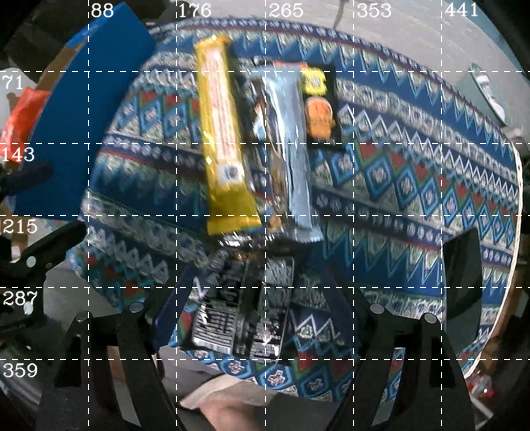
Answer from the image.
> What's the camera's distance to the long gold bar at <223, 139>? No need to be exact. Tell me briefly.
15 centimeters.
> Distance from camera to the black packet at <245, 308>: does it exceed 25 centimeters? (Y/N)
N.
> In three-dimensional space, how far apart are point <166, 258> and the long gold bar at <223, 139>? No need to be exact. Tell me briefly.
About 12 centimeters.
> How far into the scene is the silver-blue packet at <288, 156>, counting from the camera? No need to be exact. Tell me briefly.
About 14 centimeters from the camera.
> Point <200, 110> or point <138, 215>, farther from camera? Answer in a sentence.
Point <138, 215> is the farther one.
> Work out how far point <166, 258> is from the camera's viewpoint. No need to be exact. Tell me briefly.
Estimated at 18 centimeters.
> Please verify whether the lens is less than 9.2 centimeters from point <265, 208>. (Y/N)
N.
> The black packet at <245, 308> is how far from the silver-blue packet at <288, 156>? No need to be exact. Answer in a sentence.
They're about 11 centimeters apart.
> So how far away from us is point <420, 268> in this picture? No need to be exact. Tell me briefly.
Close to 15 centimeters.
